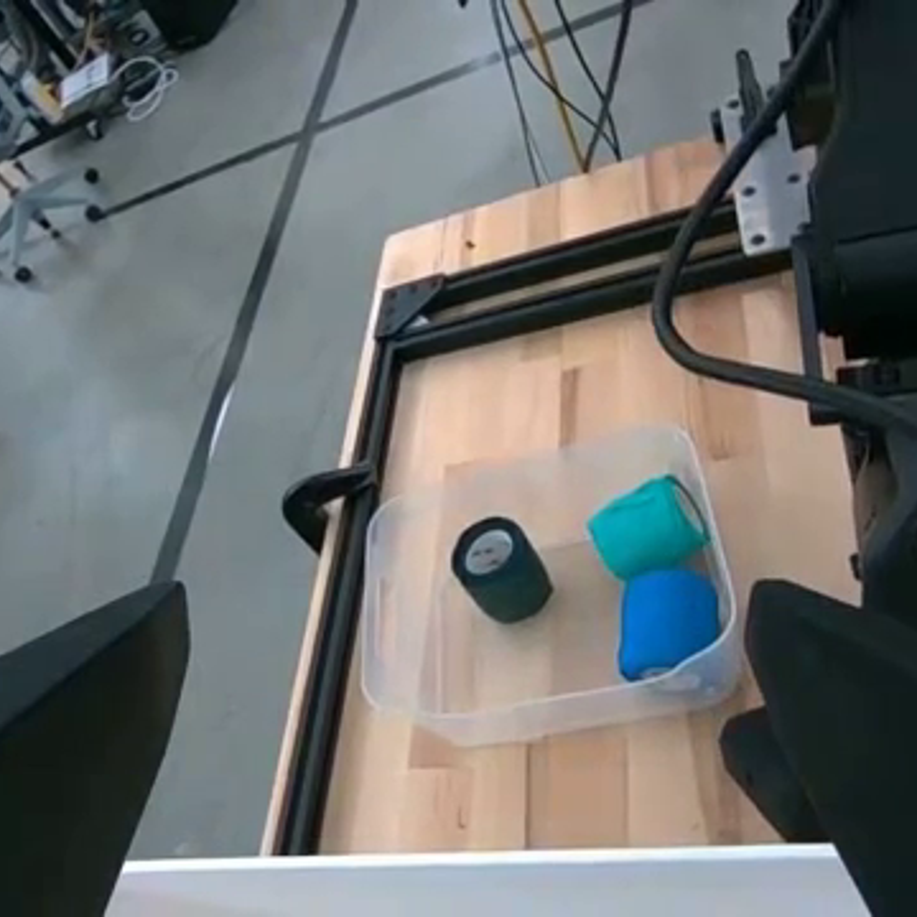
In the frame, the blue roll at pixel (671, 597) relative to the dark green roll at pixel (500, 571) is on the right.
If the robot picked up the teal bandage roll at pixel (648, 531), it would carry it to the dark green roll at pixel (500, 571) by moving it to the left in the frame.
